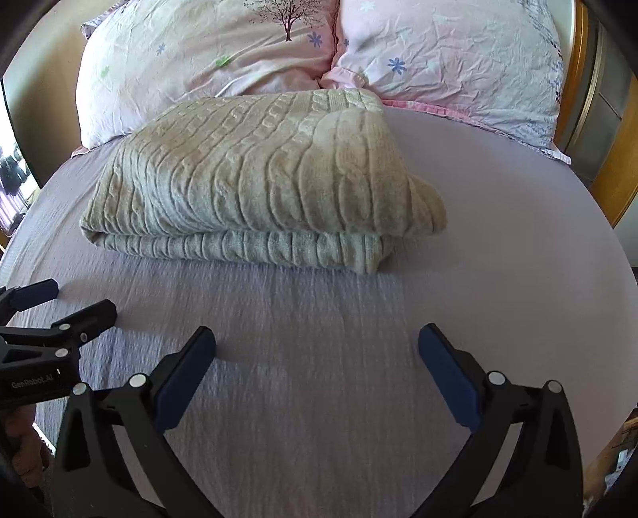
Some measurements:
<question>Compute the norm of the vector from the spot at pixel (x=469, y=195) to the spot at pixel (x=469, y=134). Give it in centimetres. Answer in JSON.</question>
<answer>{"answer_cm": 16.2}</answer>
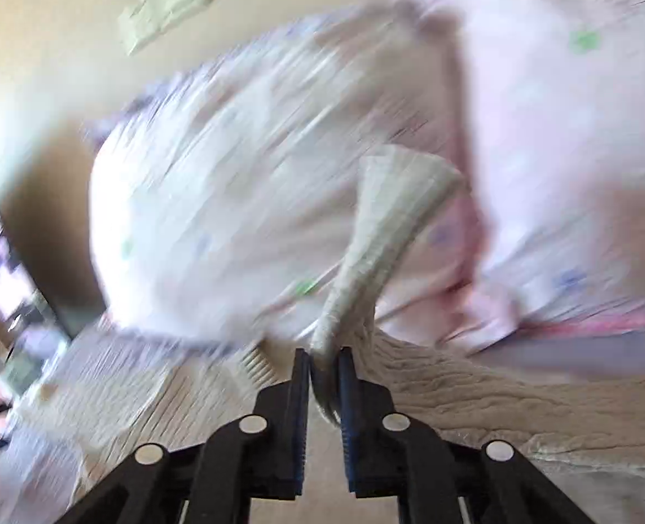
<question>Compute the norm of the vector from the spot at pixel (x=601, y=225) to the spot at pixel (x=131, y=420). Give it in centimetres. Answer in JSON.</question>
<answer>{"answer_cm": 55.9}</answer>
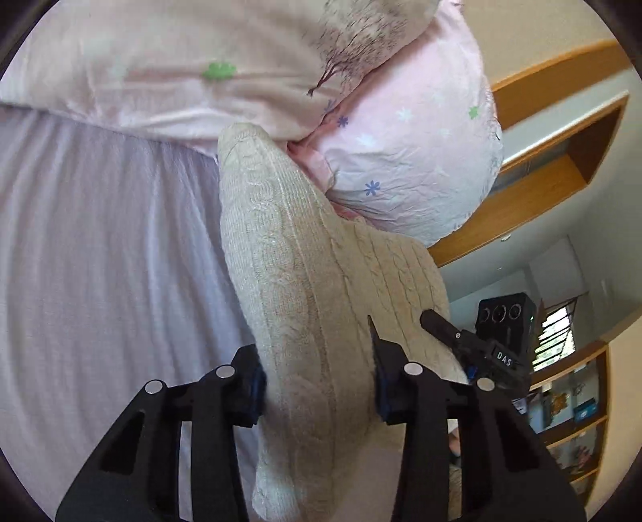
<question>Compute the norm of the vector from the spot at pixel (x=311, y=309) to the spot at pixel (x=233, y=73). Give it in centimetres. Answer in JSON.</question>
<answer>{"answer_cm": 16.6}</answer>
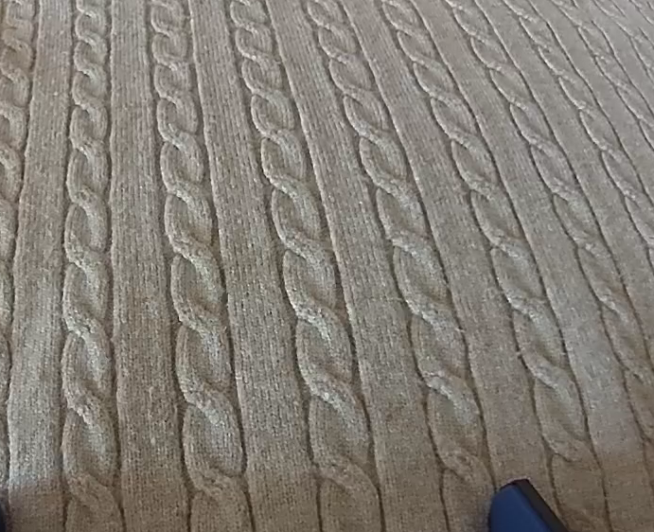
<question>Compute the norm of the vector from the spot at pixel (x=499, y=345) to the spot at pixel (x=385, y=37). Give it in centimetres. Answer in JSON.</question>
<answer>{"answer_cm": 11.2}</answer>
